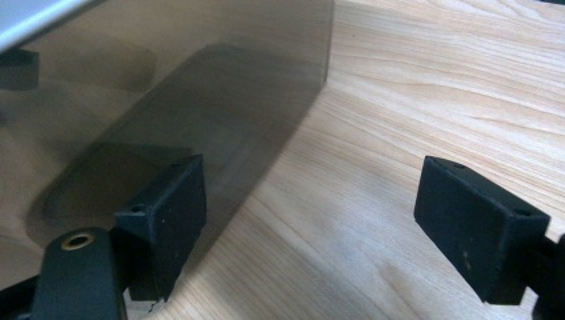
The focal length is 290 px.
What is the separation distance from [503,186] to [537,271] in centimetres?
9.8

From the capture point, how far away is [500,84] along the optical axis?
0.18 metres

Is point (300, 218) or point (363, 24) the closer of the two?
point (300, 218)

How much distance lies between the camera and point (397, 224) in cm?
13.8

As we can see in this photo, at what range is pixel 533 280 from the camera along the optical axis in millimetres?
63

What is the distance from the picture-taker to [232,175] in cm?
16.7

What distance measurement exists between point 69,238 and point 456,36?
10.08 inches

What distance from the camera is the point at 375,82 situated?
0.20 meters

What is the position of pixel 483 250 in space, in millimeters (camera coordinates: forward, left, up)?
(70, -49, -22)

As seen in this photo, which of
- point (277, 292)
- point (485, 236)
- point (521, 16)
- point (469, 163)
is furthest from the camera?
point (521, 16)

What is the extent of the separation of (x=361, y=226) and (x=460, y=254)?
0.06 m

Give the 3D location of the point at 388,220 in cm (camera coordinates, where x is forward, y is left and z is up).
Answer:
(14.0, -5.2, -2.9)

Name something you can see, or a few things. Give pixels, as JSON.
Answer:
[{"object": "container wall", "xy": [200, 86]}]

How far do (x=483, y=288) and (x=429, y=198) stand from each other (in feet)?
0.10

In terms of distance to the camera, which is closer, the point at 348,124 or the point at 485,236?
the point at 485,236

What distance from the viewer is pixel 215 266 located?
140 millimetres

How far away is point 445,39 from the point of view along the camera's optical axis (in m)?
0.21

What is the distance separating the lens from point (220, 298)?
0.13 meters
